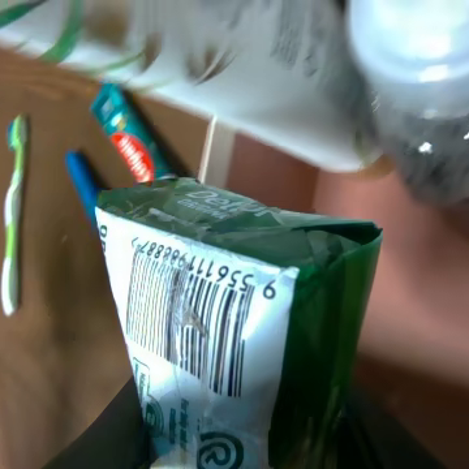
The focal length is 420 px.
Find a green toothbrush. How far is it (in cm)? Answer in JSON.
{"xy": [11, 214], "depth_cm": 39.6}
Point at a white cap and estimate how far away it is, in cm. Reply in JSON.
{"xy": [467, 90], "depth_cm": 8.8}
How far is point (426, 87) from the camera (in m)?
0.09
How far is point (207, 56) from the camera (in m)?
0.09
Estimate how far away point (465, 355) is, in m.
0.18
